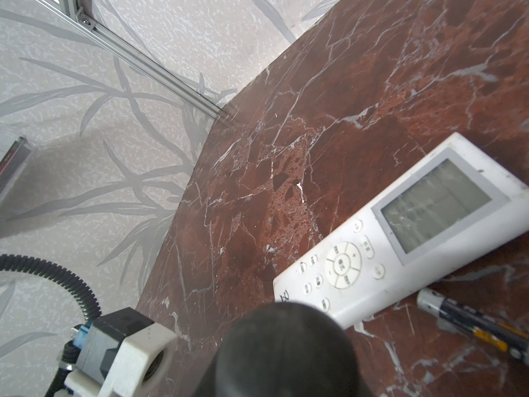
1. Which way, up or down in the image, would the white remote control have to slide to end up at the marble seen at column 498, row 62?
Up
2. Horizontal centring check: should the marble move left or right, with the camera held still?
Left
